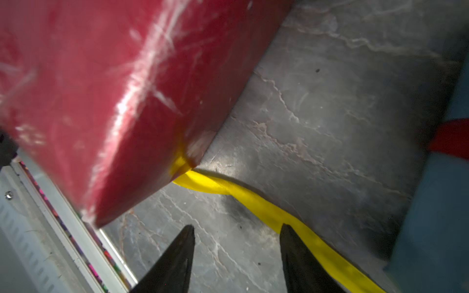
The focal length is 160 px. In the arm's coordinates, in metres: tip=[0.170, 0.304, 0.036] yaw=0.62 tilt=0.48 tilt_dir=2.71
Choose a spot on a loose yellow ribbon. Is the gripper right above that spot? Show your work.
Loose yellow ribbon: pixel (266, 213)
Spot straight below the gripper: (245, 214)
Gap right in the image ≈ 0.016 m
Gap up in the image ≈ 0.003 m
Image right, in the arm's axes = (cos(yaw), sin(yaw)) = (cos(0.62), sin(0.62)) = (0.814, 0.581)
Image up, in the arm's axes = (-sin(yaw), cos(yaw)) = (-0.581, 0.814)
Move = gap right · image right + gap up · image up = 0.016 · (0.814, 0.581) + 0.003 · (-0.581, 0.814) = (0.011, 0.012) m
Target = tip + move = (0.170, 0.304) + (0.011, 0.012) = (0.181, 0.316) m
Length of the move = √(0.011² + 0.012²) = 0.016 m
Lined up (within 0.02 m)? 0.016 < 0.02, so yes
